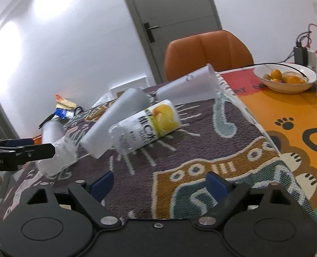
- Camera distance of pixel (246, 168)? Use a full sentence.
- Looking through the camera, pixel (246, 168) is about 0.19 m away.
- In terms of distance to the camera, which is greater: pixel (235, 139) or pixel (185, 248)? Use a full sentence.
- Of pixel (235, 139) and pixel (185, 248), the one sitting further away is pixel (235, 139).
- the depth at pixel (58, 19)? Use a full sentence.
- The camera sees pixel (58, 19) at a depth of 1.36 m.
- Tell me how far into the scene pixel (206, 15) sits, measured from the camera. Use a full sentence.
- The z-distance from the camera to pixel (206, 15) is 1.36 m.
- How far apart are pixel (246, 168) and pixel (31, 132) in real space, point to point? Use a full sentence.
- The estimated distance from pixel (31, 132) to pixel (246, 168) is 2.93 m.
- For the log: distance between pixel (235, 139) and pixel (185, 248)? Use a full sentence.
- A string stretched from pixel (235, 139) to pixel (185, 248) would measure 0.22 m.
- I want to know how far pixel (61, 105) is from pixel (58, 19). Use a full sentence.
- Going straight from pixel (61, 105) to pixel (58, 19) covers 1.08 m.
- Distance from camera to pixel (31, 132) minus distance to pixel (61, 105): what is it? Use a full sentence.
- Taking pixel (61, 105) as the reference, pixel (31, 132) is farther away by 0.34 m.
